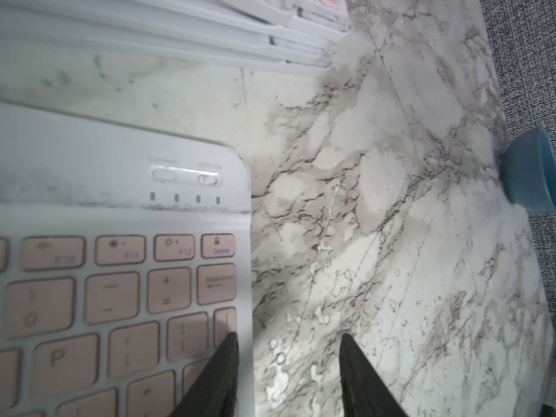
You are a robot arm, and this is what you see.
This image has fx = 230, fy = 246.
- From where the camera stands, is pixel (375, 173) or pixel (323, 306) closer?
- Pixel (323, 306)
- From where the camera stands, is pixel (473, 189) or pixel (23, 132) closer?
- Pixel (23, 132)
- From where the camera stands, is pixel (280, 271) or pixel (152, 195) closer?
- Pixel (152, 195)
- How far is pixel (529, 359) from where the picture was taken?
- 28.4 centimetres
